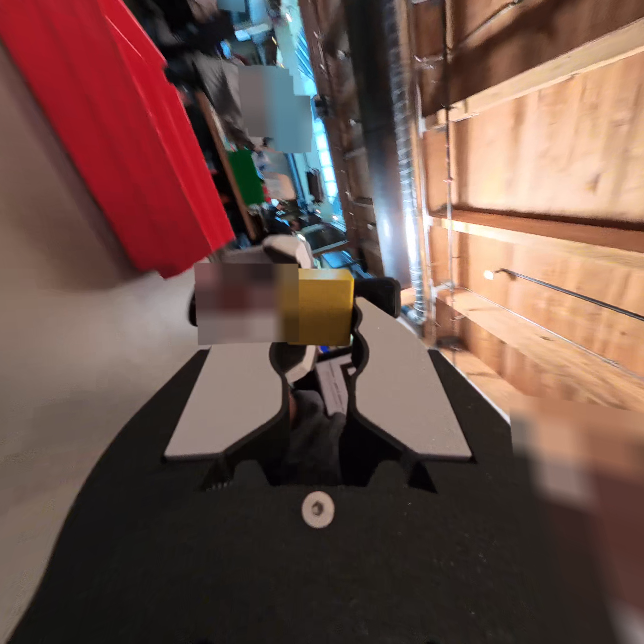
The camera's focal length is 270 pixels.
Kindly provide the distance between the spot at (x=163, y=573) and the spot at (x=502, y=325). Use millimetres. They're about 4156mm apart.
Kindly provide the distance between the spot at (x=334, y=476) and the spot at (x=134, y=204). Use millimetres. They're about 432mm apart.
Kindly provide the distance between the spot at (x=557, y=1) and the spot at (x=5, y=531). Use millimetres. They're about 3797mm apart.
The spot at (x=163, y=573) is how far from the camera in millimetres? About 42mm.
